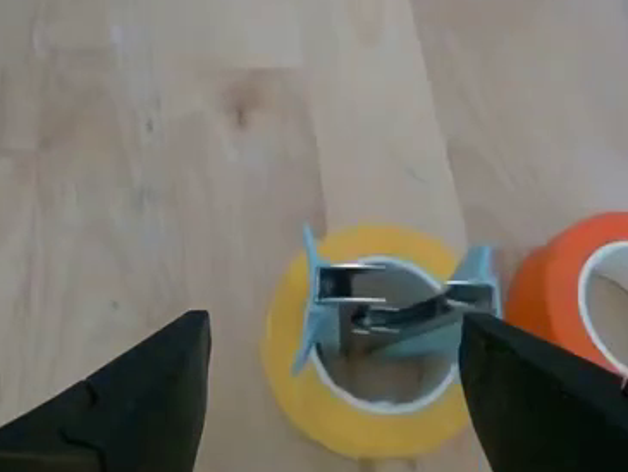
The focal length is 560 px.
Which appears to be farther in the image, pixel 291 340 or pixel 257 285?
pixel 257 285

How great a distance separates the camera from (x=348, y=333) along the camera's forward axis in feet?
0.477

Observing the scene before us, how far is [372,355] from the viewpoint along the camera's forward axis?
165 millimetres

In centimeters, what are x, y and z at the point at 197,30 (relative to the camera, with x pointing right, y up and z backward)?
(-4.4, 7.7, -20.6)

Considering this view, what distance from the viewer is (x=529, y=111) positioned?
214 millimetres

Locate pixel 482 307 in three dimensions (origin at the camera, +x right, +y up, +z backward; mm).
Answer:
(38, -16, -128)

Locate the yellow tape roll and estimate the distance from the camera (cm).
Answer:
[363, 410], 13.8 cm

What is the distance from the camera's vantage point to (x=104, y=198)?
0.175 m

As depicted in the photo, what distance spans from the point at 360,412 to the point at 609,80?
0.566ft

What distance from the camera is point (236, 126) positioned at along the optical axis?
0.192m

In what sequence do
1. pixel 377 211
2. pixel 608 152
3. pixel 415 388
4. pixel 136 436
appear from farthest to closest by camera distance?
pixel 608 152, pixel 377 211, pixel 415 388, pixel 136 436

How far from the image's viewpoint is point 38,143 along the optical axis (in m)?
0.179

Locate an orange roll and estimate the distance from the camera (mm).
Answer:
[620, 316], 186 mm

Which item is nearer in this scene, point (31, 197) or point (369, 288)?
point (369, 288)

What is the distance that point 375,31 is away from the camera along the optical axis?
0.716 ft

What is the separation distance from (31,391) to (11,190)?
0.064 meters

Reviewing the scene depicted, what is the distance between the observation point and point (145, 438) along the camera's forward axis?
7.0 cm

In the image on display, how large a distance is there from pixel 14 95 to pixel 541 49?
20.0cm

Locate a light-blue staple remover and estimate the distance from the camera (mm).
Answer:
(387, 298), 147 mm

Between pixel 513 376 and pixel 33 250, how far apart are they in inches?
5.57
